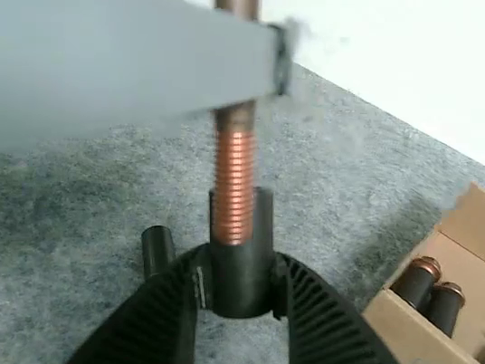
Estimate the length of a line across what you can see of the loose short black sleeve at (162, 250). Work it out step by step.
Real span ≈ 1.8 cm
Edges: (142, 252), (175, 249)
Span in pixels = √((175 − 142)² + (252 − 249)²) = 33 px
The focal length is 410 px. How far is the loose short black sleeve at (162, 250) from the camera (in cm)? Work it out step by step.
Depth = focal length × real span / span in pixels = 410 × 1.8 / 33 = 22.4 cm
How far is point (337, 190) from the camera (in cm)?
33.1
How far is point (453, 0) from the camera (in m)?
0.382
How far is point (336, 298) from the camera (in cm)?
10.0
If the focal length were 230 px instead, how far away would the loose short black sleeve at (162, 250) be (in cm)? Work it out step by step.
Depth = focal length × real span / span in pixels = 230 × 1.8 / 33 = 12.5 cm
